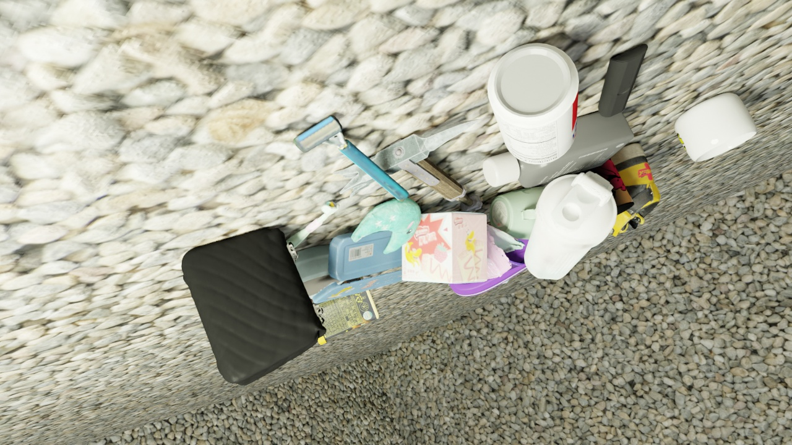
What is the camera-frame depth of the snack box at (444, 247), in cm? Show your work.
Opposite edges: (402, 247), (487, 247)
Physical span across the line of sight ≈ 11.8 cm
Span in the image = 487 - 402 = 85 px
Focal length ≈ 570 px
Distance = focal length * physical span / span in the image = 570 * 11.8 / 85 = 79.1 cm
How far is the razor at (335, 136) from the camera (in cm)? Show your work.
Opposite edges: (323, 119), (401, 200)
Physical span across the line of sight ≈ 10.1 cm
Span in the image = sqrt((401 - 323)^2 + (200 - 119)^2) = 112 px
Distance = focal length * physical span / span in the image = 570 * 10.1 / 112 = 51.4 cm
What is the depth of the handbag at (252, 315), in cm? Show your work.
Opposite edges: (221, 240), (276, 369)
Physical span across the line of sight ≈ 16.0 cm
Span in the image = sqrt((276 - 221)^2 + (369 - 240)^2) = 140 px
Distance = focal length * physical span / span in the image = 570 * 16.0 / 140 = 65.1 cm
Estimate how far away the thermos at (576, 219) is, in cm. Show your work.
Opposite edges: (563, 175), (562, 277)
Physical span across the line of sight ≈ 13.8 cm
Span in the image = sqrt((563 - 562)^2 + (277 - 175)^2) = 102 px
Distance = focal length * physical span / span in the image = 570 * 13.8 / 102 = 77.1 cm
